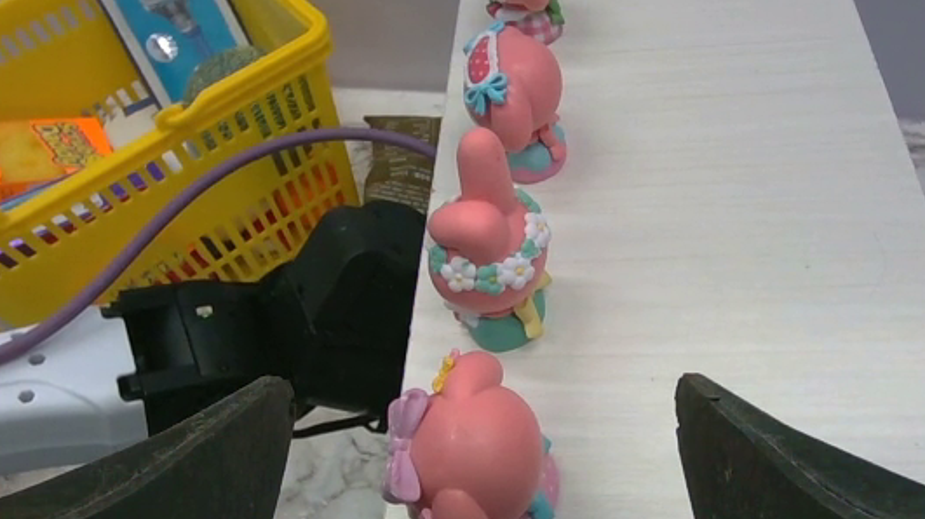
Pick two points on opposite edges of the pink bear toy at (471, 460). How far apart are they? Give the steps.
Physical size ≈ 4.1 cm
Edge pixels: (406, 506), (534, 417)
Apparent size = √((534 − 406)² + (506 − 417)²) = 156 px
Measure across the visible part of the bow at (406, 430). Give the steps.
Physical size ≈ 2.9 cm
Edge pixels: (401, 503), (409, 390)
Apparent size = √((409 − 401)² + (503 − 390)²) = 113 px
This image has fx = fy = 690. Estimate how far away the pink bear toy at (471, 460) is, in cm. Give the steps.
Depth = focal length × physical size / apparent size = 690 × 4.1 / 156 = 18.1 cm
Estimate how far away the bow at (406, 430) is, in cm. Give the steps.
Depth = focal length × physical size / apparent size = 690 × 2.9 / 113 = 17.7 cm
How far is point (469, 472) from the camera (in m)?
0.171
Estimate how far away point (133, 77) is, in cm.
76.3
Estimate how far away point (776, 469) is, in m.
0.093
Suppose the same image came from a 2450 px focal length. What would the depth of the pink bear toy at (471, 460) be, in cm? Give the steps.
Depth = focal length × physical size / apparent size = 2450 × 4.1 / 156 = 64.4 cm
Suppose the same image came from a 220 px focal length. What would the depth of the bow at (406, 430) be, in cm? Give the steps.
Depth = focal length × physical size / apparent size = 220 × 2.9 / 113 = 5.6 cm
